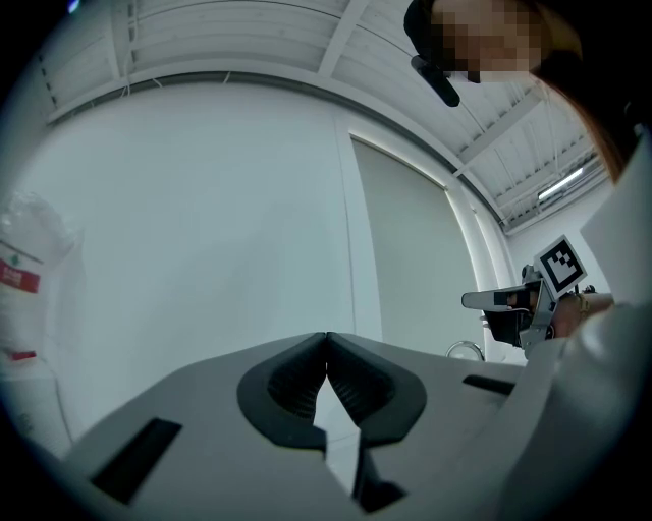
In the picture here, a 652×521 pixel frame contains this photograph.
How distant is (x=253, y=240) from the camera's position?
0.390 metres

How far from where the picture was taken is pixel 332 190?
1.872 feet

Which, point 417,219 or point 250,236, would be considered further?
point 417,219

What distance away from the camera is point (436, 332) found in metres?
0.854

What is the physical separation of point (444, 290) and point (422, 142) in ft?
6.348

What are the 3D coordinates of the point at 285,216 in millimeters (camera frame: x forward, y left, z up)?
(453, 127, 134)

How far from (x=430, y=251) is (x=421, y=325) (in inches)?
23.69

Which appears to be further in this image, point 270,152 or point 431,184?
point 431,184

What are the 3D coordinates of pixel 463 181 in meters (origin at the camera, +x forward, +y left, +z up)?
(1.917, -2.284, 1.320)

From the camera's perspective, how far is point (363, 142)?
51.99 inches

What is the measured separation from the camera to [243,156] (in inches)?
19.03

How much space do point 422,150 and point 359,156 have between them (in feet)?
3.541

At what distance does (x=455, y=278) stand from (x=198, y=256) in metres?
1.722

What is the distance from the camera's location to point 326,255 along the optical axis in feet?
1.500

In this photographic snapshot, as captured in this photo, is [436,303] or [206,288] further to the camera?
[436,303]

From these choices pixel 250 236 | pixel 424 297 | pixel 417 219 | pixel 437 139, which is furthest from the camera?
pixel 437 139

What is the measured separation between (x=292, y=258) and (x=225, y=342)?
0.265 m

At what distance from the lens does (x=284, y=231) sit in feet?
1.423

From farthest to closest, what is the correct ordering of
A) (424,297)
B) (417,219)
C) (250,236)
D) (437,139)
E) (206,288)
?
1. (437,139)
2. (417,219)
3. (424,297)
4. (250,236)
5. (206,288)

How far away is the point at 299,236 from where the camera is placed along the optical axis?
0.445 metres

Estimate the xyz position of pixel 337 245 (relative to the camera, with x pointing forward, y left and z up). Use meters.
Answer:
(0.485, -0.034, 0.045)

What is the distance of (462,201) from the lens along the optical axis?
169.2 centimetres

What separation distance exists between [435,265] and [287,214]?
3.849 ft
